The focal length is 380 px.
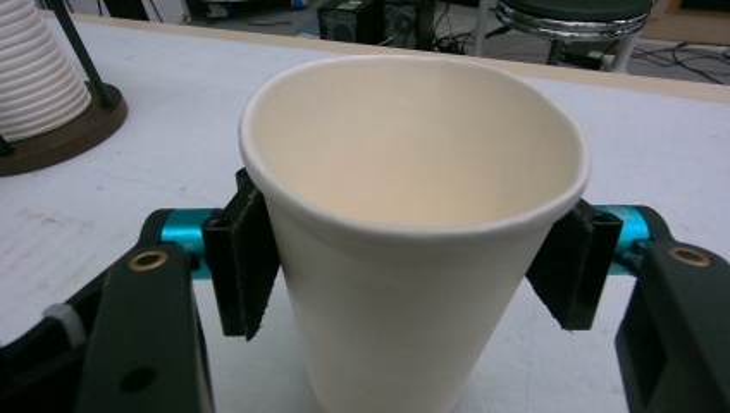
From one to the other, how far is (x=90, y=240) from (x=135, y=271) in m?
0.150

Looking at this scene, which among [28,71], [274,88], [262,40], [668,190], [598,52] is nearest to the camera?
[274,88]

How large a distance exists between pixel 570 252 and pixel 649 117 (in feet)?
0.726

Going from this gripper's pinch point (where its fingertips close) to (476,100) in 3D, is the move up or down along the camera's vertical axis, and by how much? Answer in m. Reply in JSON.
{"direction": "up", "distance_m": 0.033}

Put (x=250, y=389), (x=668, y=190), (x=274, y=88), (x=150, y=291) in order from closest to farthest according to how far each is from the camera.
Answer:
(x=150, y=291), (x=274, y=88), (x=250, y=389), (x=668, y=190)

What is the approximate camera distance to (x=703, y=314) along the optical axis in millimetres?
54

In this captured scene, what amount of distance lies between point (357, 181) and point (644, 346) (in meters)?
0.073

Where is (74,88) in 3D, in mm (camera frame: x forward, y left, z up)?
(247, 193, 78)

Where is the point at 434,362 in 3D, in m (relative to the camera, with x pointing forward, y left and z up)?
(0.079, -0.015, -0.033)

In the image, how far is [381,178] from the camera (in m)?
0.107

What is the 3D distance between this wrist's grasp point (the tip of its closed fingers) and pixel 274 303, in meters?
0.069

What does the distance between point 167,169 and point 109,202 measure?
35mm

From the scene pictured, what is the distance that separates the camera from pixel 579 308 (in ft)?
0.264

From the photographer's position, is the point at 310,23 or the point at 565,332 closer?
the point at 565,332

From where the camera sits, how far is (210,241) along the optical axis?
7.2 cm

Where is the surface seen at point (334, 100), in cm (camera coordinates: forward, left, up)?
(9.4, 0.8, 2.7)

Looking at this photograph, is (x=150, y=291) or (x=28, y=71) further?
(x=28, y=71)

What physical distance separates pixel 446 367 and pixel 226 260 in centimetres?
5.2

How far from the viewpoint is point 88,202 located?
0.664 ft

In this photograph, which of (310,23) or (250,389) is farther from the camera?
(310,23)

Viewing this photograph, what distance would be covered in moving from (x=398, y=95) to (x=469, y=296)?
0.187 ft

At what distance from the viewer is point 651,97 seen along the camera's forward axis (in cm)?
25.6

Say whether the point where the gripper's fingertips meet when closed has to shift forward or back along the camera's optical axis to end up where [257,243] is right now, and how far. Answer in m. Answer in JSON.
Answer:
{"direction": "back", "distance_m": 0.031}

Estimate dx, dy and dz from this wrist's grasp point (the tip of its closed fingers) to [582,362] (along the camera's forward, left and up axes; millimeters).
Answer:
(17, -67, -48)

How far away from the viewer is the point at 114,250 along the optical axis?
17.6cm

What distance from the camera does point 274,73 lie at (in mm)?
312

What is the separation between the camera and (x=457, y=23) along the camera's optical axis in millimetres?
2160
